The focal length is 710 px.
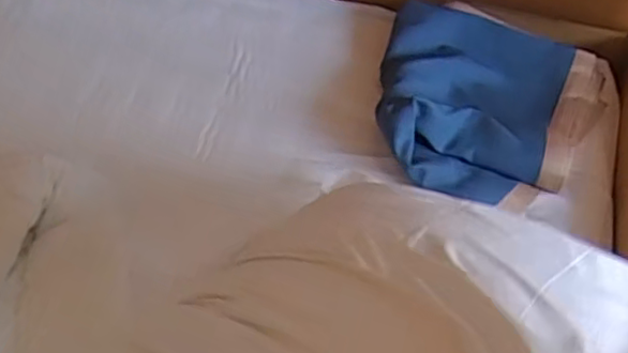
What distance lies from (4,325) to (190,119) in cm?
39.7

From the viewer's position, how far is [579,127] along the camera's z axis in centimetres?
98.3

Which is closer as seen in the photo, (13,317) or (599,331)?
(599,331)

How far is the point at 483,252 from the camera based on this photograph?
59.8 centimetres

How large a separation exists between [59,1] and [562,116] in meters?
0.799

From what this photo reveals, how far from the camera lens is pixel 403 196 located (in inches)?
27.03

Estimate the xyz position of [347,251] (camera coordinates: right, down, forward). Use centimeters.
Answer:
(2.7, 6.2, 57.5)

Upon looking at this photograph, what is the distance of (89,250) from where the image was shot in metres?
0.880

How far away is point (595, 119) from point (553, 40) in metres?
0.134

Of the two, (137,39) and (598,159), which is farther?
(137,39)

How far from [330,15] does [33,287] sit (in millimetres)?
579

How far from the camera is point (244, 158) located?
963mm

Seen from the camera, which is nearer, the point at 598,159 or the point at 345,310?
the point at 345,310

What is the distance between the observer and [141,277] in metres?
0.886

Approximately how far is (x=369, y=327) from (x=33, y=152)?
57.7cm

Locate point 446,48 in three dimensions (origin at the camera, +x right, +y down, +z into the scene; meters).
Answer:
(0.196, -0.189, 1.044)

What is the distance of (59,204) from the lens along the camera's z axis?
87.7 centimetres

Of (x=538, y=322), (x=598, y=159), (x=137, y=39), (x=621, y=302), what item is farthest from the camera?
(x=137, y=39)

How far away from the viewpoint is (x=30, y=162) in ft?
2.883

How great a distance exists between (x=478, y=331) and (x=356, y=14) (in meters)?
0.687

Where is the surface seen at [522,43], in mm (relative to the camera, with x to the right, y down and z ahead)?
(308, -197, 1047)

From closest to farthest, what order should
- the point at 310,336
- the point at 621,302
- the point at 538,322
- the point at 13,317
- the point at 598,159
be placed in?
the point at 310,336, the point at 538,322, the point at 621,302, the point at 13,317, the point at 598,159

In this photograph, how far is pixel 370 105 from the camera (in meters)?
1.093
